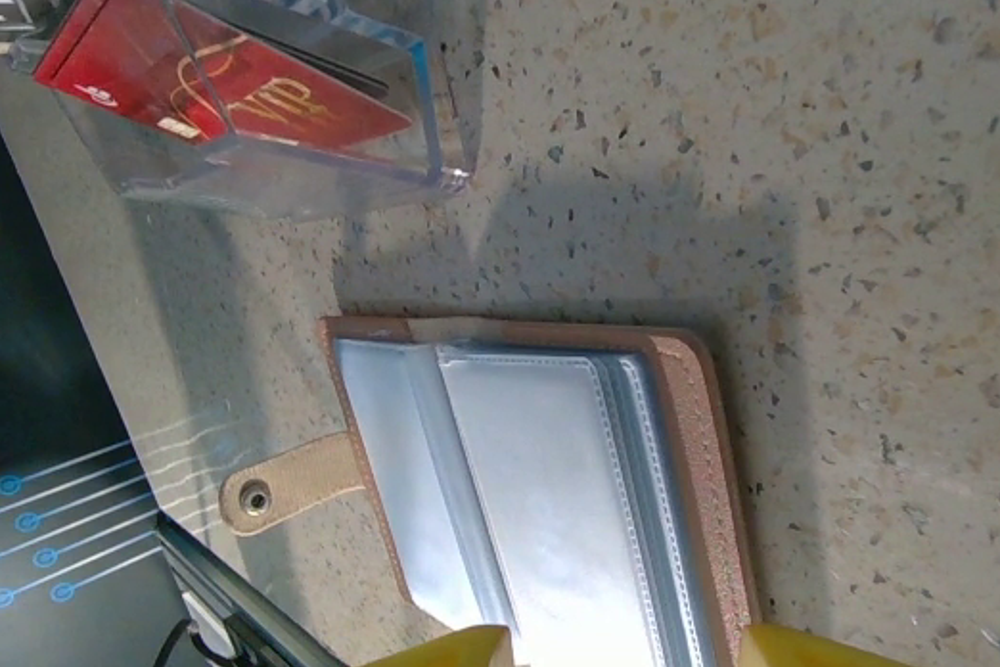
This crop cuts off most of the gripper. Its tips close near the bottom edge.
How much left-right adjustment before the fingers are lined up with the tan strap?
10.6 centimetres left, approximately.
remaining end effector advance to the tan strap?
About 14.5 centimetres along the axis.
